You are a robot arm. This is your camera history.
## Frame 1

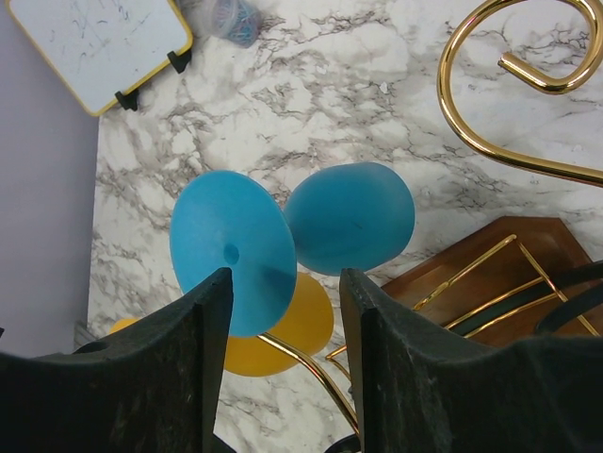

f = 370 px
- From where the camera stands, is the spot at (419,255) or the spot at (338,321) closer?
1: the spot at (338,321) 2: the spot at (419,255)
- 2
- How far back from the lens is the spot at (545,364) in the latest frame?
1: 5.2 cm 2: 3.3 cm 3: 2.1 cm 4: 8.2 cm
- 2
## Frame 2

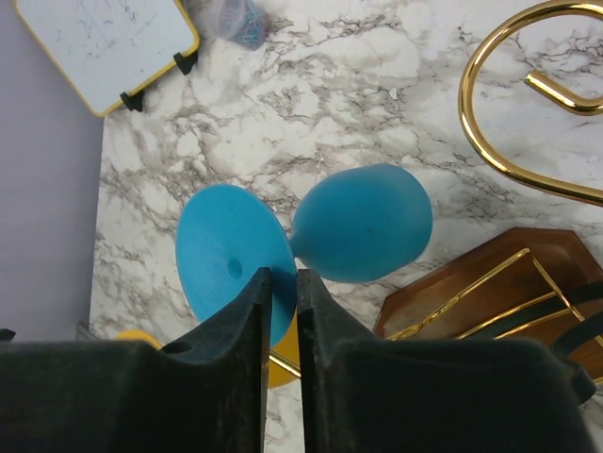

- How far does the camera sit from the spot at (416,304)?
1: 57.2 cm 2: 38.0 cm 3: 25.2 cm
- 2
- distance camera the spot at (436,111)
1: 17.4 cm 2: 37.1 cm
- 2
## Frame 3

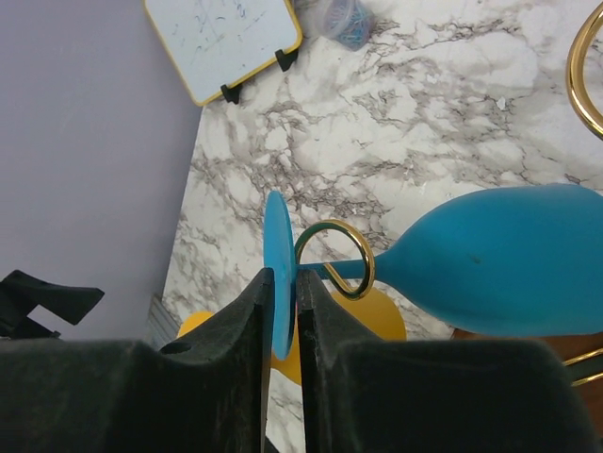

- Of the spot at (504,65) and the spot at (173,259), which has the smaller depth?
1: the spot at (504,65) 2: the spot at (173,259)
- 1
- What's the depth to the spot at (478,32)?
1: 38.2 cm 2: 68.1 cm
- 1
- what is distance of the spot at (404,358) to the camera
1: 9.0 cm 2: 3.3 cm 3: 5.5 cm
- 2
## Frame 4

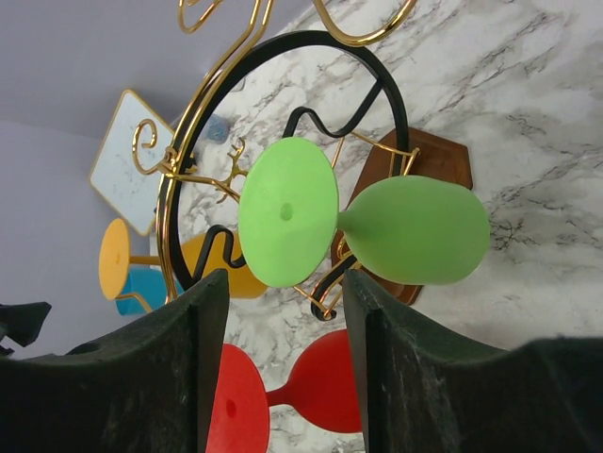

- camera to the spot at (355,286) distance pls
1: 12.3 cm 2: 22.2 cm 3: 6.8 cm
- 1
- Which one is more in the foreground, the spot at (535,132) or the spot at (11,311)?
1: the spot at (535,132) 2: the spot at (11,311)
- 1
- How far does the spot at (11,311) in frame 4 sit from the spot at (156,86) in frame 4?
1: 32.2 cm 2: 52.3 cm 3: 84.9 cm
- 2
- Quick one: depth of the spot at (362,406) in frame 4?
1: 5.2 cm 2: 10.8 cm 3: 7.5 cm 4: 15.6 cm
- 2
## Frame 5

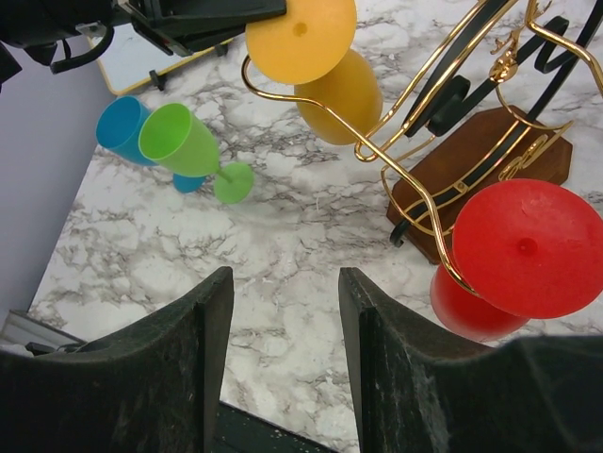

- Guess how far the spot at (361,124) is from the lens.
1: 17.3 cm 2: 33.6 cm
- 2
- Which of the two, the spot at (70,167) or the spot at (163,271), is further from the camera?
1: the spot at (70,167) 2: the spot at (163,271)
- 1
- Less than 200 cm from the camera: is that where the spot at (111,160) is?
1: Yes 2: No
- 1
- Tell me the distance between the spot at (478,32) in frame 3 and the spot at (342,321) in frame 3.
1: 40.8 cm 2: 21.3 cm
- 1
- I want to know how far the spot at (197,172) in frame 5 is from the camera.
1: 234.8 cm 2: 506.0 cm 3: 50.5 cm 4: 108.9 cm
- 3
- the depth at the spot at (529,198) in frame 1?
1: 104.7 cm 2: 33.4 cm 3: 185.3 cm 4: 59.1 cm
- 2
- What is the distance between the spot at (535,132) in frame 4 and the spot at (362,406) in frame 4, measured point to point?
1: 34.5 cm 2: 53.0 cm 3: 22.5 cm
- 1
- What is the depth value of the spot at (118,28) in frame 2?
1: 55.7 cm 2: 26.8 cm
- 1
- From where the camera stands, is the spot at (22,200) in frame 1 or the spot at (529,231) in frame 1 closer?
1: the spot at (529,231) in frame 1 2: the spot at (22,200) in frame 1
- 1
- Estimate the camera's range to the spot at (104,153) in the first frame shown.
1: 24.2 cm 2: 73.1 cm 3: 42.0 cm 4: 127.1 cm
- 2
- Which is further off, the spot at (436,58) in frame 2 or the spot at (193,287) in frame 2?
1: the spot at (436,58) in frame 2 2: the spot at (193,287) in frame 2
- 1
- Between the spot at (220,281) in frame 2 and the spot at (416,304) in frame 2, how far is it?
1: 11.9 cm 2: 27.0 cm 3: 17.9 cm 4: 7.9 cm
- 2
